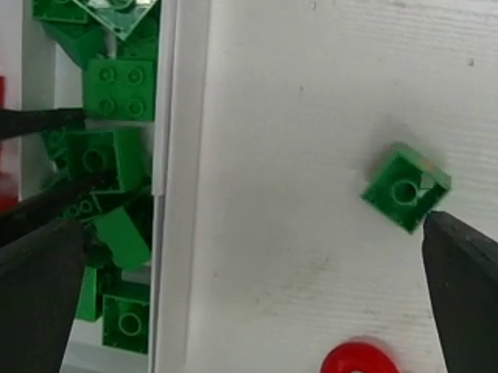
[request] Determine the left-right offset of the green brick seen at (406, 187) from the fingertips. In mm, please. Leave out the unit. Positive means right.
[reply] 73
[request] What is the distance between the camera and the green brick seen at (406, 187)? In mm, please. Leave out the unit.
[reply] 310
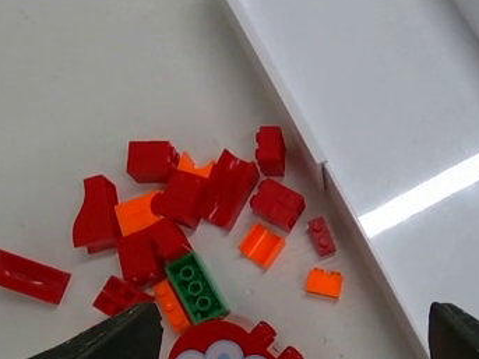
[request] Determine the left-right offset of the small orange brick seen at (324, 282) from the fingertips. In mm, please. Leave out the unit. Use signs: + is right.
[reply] 12
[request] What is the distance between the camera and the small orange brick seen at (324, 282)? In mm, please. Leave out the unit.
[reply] 248
